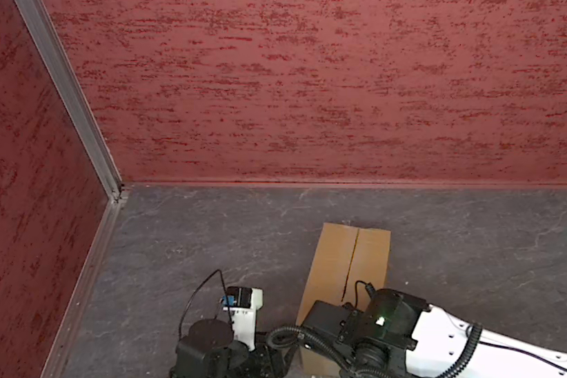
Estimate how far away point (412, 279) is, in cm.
107.0
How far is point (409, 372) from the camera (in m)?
0.532
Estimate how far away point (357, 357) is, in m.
0.529
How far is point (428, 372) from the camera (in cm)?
50.8
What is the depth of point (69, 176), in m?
1.069
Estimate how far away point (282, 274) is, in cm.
107.3
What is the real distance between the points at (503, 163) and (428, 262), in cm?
33.0
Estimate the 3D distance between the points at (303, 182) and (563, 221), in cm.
63.4
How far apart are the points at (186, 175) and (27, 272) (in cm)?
43.9
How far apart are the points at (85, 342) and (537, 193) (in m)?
1.065
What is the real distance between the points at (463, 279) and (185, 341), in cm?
64.8
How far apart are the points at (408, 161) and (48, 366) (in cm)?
89.0
